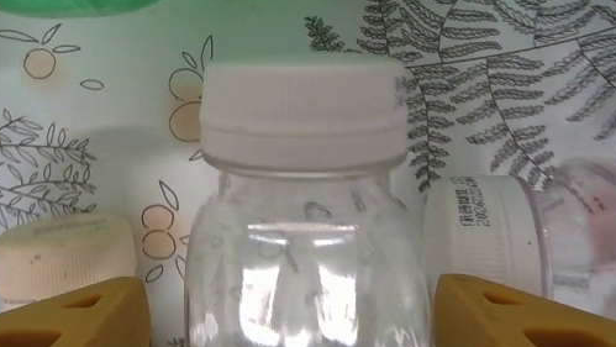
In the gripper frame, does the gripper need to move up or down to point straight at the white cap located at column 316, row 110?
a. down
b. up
b
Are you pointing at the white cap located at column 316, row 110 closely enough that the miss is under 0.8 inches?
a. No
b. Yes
a
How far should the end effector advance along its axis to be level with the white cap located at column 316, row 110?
0.5 centimeters.
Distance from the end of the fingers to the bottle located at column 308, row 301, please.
0.6 centimeters.
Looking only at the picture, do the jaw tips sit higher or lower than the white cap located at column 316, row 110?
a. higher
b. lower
b
